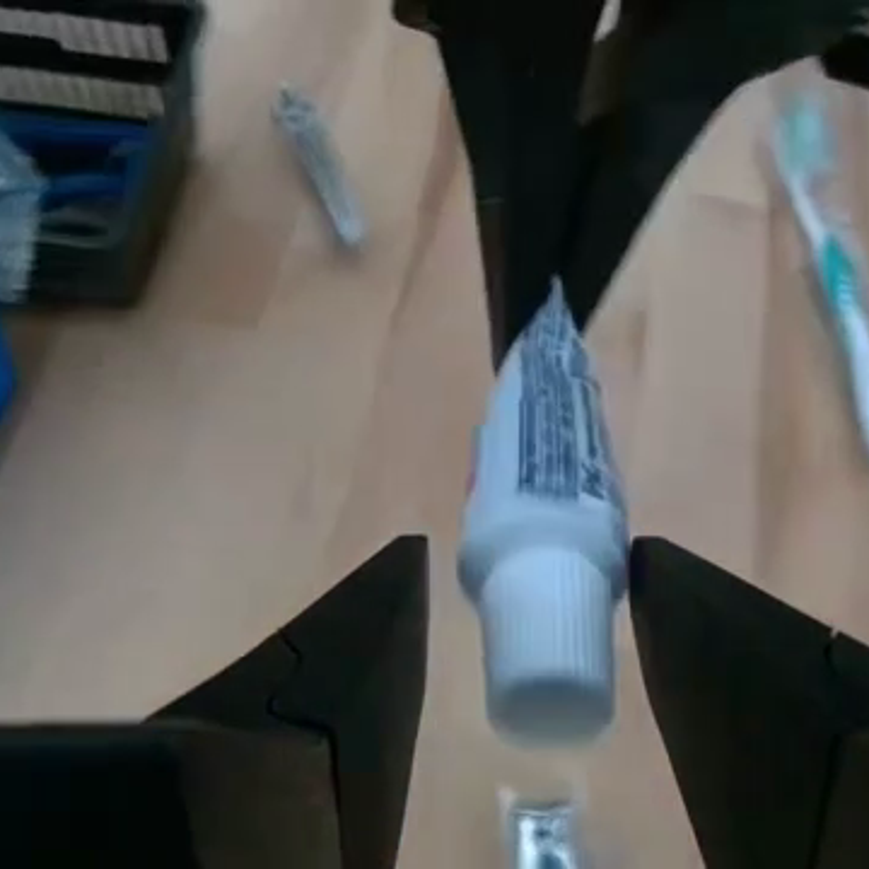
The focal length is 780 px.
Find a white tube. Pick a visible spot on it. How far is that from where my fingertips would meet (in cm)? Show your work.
Where the fingertips would meet: pixel (535, 578), depth ≈ 11.0 cm
White tube: pixel (544, 534), depth ≈ 10.3 cm
Forward = object depth - fingertip depth = 10.3 - 11.0 = -0.7 cm
Right of the fingertips ≈ 0.1 cm
Down from the fingertips ≈ -0.7 cm
Straight-line distance = √(forward² + right² + down²) = √((-0.7)² + 0.1² + (-0.7)²) = 1.0 cm
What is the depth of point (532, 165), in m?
0.13
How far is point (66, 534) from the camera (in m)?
0.24
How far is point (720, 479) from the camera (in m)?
0.26
